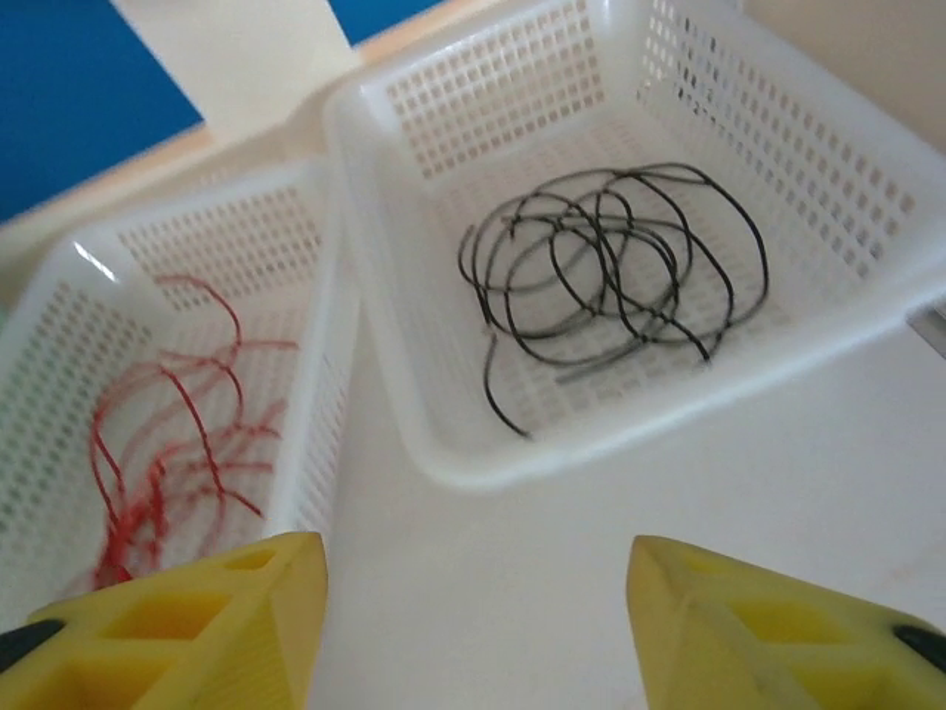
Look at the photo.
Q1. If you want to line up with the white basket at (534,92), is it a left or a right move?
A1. Right

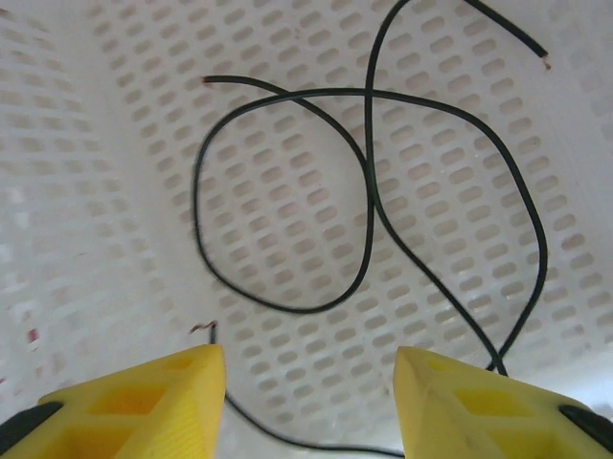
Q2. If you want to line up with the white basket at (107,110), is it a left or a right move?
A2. Left

